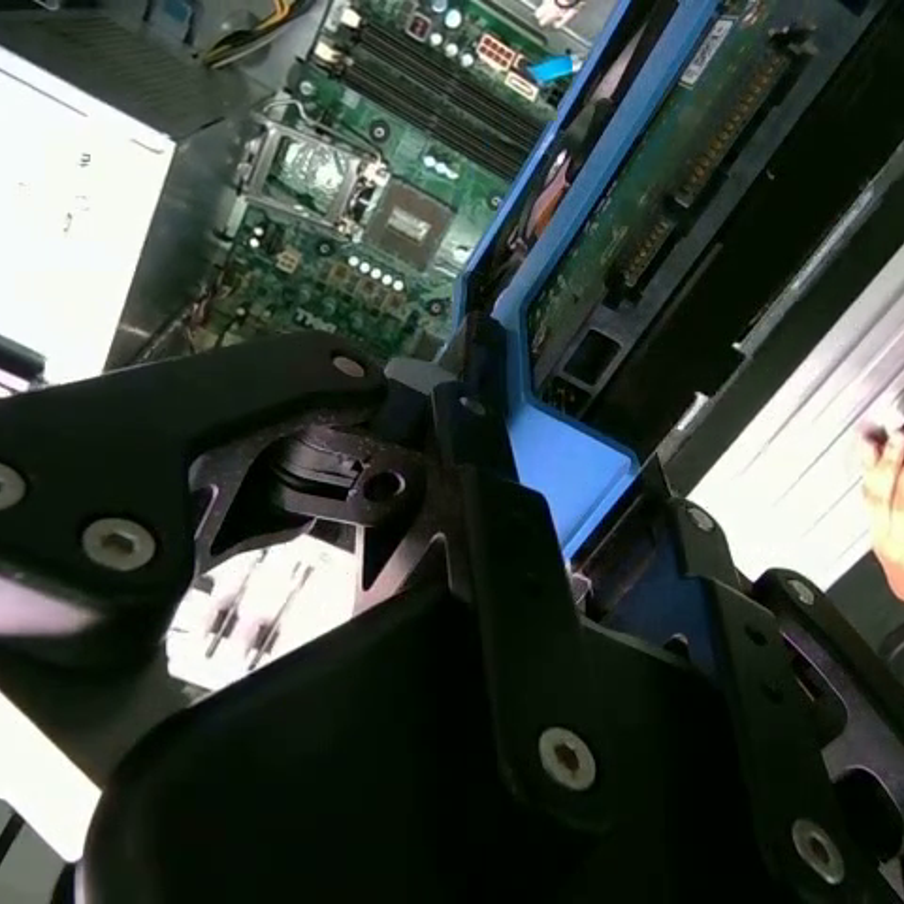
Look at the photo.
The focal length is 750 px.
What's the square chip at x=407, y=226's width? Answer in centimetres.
Probably around 4.0 cm.
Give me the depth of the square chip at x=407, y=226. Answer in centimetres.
43.2 cm or so.
